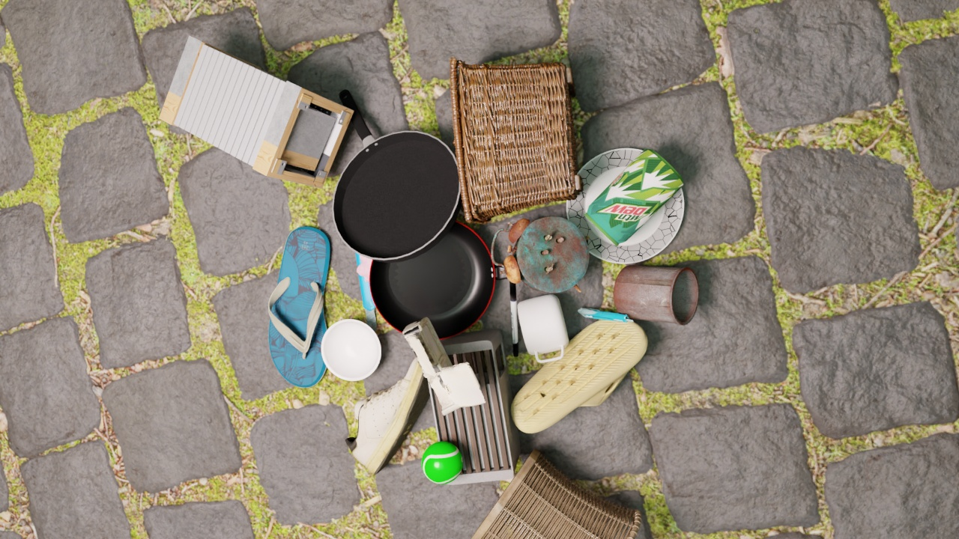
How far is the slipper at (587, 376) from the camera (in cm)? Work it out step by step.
Opposite edges: (520, 431), (636, 323)
Actual size across the line of sight ≈ 26.5 cm
Apparent size = √((636 - 520)² + (431 - 323)²) = 158 px
Focal length ≈ 690 px
Depth = focal length × actual size / apparent size = 690 × 26.5 / 158 = 115.7 cm
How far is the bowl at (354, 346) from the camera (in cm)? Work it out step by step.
Opposite edges: (351, 318), (351, 381)
Actual size across the line of sight ≈ 11.2 cm
Apparent size = 381 - 318 = 63 px
Depth = focal length × actual size / apparent size = 690 × 11.2 / 63 = 122.7 cm
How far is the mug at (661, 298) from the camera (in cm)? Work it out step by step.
Opposite edges: (613, 294), (698, 294)
Actual size across the line of sight ≈ 13.7 cm
Apparent size = 698 - 613 = 85 px
Depth = focal length × actual size / apparent size = 690 × 13.7 / 85 = 111.2 cm
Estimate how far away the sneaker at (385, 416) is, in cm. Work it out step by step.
Opposite edges: (417, 361), (354, 458)
Actual size across the line of sight ≈ 20.4 cm
Apparent size = √((417 - 354)² + (458 - 361)²) = 116 px
Depth = focal length × actual size / apparent size = 690 × 20.4 / 116 = 121.3 cm
